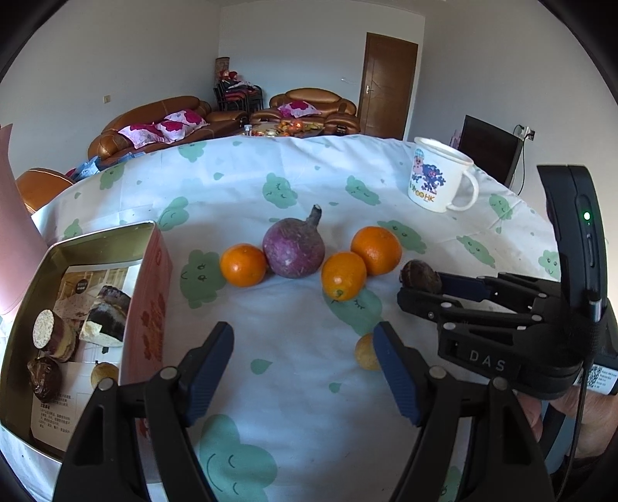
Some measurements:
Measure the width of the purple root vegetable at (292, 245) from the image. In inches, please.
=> around 1.8 in
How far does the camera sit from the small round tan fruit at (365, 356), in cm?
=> around 13.4 cm
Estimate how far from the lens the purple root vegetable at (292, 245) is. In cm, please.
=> around 17.4 cm
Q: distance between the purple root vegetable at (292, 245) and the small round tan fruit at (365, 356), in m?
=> around 0.093 m
